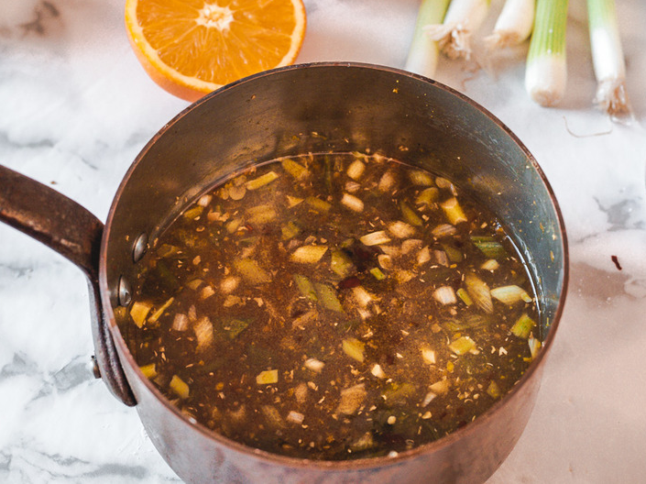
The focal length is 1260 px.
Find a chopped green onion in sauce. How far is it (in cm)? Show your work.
Pixel: (333, 307)
Endpoints: (117, 314), (535, 307)
Apparent span = √((535 − 117)² + (314 − 307)²) = 418 px
Physical span ≈ 14.2 cm
Distance from the camera = focal length × physical span ÷ apparent span = 1260 × 14.2 ÷ 418 = 42.8 cm
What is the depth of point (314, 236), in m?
0.446
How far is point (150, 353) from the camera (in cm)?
41.5
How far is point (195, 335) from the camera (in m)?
0.420
